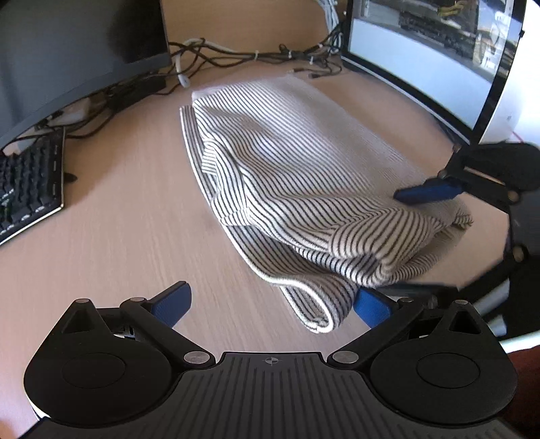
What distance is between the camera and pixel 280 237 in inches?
6.75

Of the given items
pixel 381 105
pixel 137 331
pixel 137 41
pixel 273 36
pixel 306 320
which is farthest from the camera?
pixel 273 36

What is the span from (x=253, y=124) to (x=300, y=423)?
25.7cm

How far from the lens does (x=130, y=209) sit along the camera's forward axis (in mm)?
218

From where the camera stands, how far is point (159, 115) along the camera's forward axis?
32.3cm

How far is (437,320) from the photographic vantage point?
0.249 feet

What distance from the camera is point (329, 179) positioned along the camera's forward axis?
0.676 feet

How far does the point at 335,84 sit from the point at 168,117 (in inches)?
11.14

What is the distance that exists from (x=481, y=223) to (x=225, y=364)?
0.296 meters

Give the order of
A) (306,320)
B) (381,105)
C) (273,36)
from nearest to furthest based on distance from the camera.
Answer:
(306,320), (381,105), (273,36)

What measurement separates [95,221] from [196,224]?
11.1 centimetres

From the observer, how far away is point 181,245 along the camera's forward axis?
0.195 meters

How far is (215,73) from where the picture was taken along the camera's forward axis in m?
0.411

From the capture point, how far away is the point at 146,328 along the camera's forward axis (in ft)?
0.234

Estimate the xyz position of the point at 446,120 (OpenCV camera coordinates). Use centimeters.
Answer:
(27.3, -16.0, 29.6)

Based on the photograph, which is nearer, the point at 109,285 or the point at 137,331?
the point at 137,331

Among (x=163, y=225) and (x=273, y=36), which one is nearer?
(x=163, y=225)

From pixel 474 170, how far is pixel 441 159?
149 mm

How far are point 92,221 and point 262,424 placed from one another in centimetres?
24.8

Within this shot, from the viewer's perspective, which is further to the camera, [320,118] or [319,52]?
[319,52]

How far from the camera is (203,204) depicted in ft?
0.715

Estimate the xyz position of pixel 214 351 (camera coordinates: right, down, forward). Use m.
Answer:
(-0.035, 0.081, 0.147)

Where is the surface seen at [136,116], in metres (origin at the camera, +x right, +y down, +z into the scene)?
(-0.204, -0.168, 0.329)
